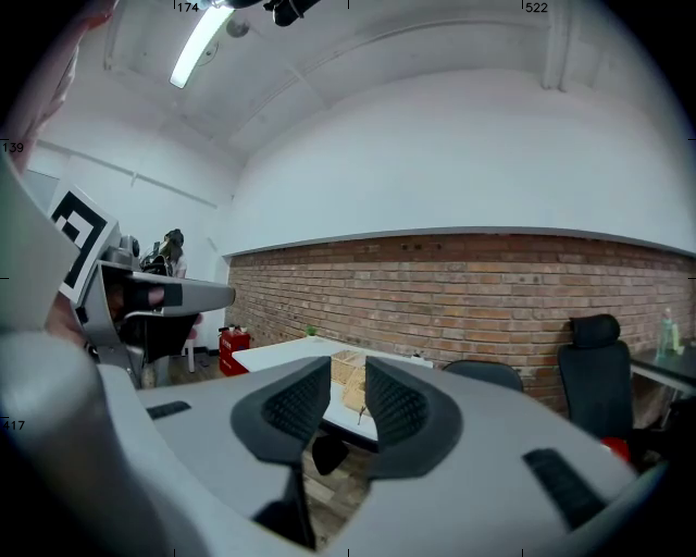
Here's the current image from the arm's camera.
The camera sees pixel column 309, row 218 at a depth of 43.7 inches.
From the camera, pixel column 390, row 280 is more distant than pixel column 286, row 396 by 33.7 inches.
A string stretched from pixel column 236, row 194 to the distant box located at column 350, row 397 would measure 107.5 inches.
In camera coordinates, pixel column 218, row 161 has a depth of 69.0 inches.
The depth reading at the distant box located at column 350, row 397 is 16.0 inches.
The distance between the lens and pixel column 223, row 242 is 73.9 inches.
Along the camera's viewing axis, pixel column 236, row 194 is 77.5 inches out.
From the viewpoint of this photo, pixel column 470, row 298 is 27.8 inches away.
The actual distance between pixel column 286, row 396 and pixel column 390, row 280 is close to 35.3 inches.
